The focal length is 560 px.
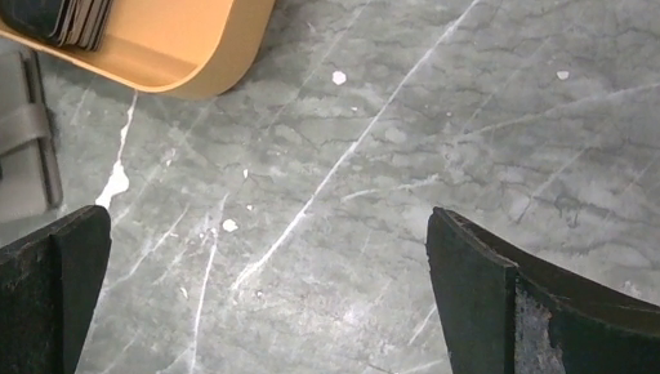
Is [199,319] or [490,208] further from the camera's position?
[199,319]

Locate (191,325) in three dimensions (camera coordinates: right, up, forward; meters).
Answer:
(-0.075, -0.074, 0.302)

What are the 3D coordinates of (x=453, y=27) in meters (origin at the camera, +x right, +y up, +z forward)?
(0.055, 0.071, 0.250)

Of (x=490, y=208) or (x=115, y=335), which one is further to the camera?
(x=115, y=335)

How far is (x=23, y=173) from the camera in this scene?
1.103 ft

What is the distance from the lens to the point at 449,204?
252 mm

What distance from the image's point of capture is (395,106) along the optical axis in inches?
10.23

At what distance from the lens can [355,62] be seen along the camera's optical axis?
26.7cm

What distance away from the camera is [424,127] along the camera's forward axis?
0.255 meters

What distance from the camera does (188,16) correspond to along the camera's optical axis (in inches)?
11.61

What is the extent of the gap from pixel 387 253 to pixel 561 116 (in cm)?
9.5

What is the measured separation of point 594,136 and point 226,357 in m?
0.204

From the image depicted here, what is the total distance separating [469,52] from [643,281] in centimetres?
11.4

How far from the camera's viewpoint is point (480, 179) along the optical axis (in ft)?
0.811

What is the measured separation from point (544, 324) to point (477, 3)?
194 mm

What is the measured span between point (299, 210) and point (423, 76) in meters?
0.087

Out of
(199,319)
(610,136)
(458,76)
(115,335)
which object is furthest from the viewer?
(115,335)

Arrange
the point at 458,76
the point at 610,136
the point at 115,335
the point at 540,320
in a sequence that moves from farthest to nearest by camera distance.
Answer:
the point at 115,335
the point at 458,76
the point at 610,136
the point at 540,320

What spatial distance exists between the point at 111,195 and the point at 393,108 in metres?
0.174

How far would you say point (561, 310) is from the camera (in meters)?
0.080

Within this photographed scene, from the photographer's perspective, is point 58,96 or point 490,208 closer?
point 490,208

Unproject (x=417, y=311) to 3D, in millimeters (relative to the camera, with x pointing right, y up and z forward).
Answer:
(38, -55, 258)

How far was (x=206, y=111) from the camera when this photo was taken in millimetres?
297
